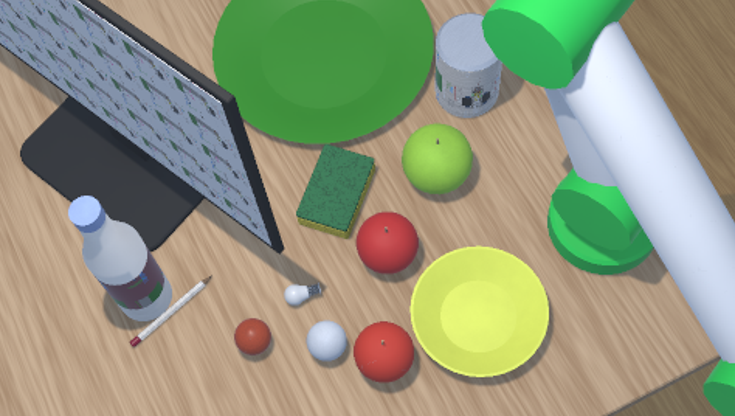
depth of the bottle @ column 121, row 261
Give it in millimetres. -> 1040 millimeters.
depth of the can @ column 465, row 67
Give it in millimetres. -> 1159 millimeters.
depth of the ball @ column 326, row 340
Give it in millimetres. -> 1111 millimeters.
depth of the surface at column 703, row 185
Give it in millimetres. -> 942 millimeters.
depth of the surface at column 436, row 300
Give it in millimetres. -> 1159 millimeters.
depth of the surface at column 67, row 124
Give it in millimetres. -> 1271 millimeters.
